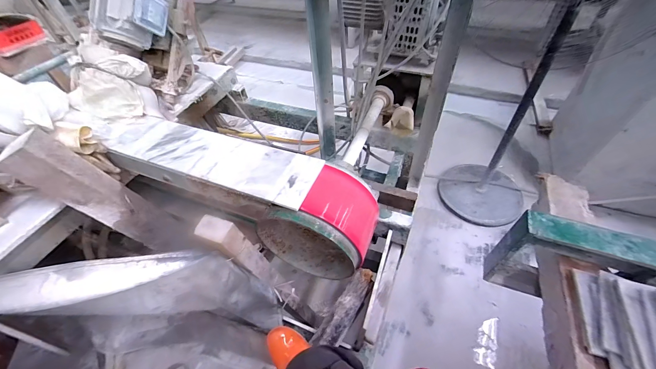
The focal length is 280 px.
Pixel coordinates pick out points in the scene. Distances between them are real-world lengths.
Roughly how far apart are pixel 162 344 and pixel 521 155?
6.941 feet

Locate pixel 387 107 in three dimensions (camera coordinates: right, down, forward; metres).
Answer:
(0.227, -0.294, 1.083)

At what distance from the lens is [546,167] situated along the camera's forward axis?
162.3 cm

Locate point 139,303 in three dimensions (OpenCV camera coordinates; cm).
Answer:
(-52.8, 33.2, 79.2)

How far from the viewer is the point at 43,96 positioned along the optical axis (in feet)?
2.163

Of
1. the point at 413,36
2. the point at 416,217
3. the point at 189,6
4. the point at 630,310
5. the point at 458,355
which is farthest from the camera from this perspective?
the point at 189,6

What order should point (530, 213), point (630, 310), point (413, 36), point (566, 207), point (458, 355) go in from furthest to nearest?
point (458, 355) → point (413, 36) → point (566, 207) → point (530, 213) → point (630, 310)

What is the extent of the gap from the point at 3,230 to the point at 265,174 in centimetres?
64.6

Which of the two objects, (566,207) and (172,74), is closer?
(566,207)

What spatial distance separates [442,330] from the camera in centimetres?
112.9

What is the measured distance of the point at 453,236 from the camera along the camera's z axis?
4.402 feet

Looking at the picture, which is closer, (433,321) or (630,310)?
(630,310)

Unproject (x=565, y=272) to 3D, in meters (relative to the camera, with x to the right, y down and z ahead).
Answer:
(0.493, 0.183, 0.588)

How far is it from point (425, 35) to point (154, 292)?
111.6cm

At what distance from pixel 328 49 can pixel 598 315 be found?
0.884 metres

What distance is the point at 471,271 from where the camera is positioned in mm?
1254

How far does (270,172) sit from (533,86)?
1057 millimetres

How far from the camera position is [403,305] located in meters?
1.179

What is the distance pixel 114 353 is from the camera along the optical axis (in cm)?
107.2

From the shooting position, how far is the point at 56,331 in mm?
1143

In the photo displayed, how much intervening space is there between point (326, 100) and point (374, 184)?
1.133 feet

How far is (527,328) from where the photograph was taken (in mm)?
1059

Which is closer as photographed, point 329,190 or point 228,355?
point 329,190
